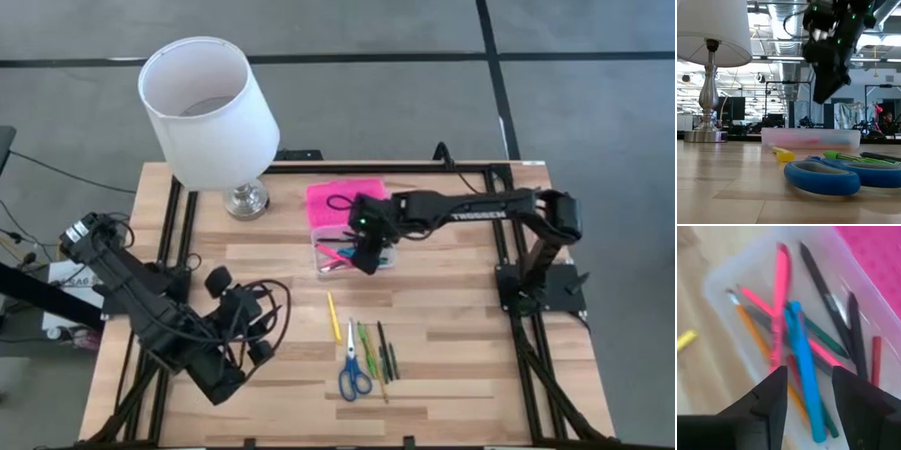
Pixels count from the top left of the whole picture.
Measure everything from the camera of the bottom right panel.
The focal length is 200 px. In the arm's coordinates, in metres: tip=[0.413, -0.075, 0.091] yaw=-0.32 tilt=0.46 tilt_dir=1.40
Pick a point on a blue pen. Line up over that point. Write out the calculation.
Blue pen: pixel (806, 363)
Spot straight below the gripper: (809, 367)
Error right in the picture ≈ -0.003 m
Error up in the picture ≈ 0.004 m
Picture right, in the arm's axes = (cos(yaw), sin(yaw)) = (cos(-0.32), sin(-0.32)) = (0.949, -0.315)
Picture up, in the arm's axes = (-sin(yaw), cos(yaw)) = (0.315, 0.949)
Move = error right × picture right + error up × picture up = -0.003 × (0.949, -0.315) + 0.004 × (0.315, 0.949) = (-0.002, 0.005) m
New position = tip + move = (0.413, -0.075) + (-0.002, 0.005) = (0.411, -0.070) m
Length of the move = √((-0.002)² + 0.005²) = 0.005 m
Already lined up (within 0.02 m)? 0.005 < 0.02, so yes
